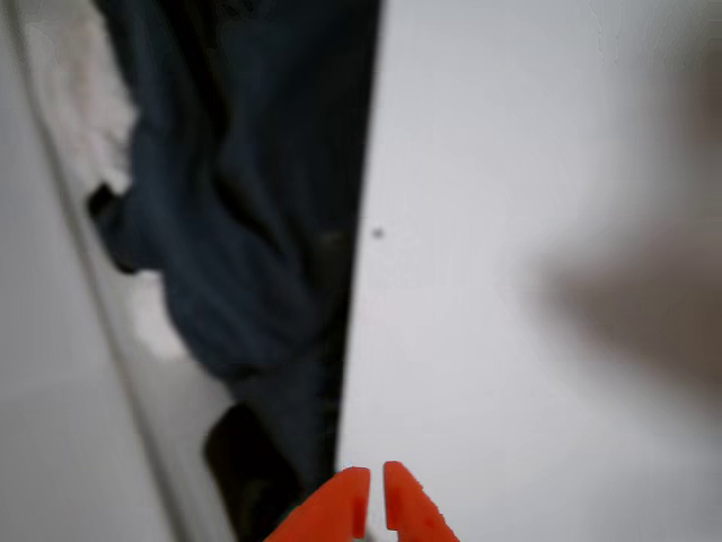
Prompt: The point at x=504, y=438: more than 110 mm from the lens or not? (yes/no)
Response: Yes

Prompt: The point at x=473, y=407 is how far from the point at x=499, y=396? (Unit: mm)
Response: 26 mm

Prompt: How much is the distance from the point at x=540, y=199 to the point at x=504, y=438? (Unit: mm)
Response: 142 mm

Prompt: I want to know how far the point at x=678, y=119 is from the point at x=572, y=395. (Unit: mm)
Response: 127 mm

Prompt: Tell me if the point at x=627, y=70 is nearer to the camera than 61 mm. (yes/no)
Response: No

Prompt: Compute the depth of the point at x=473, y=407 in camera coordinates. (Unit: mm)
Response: 252 mm

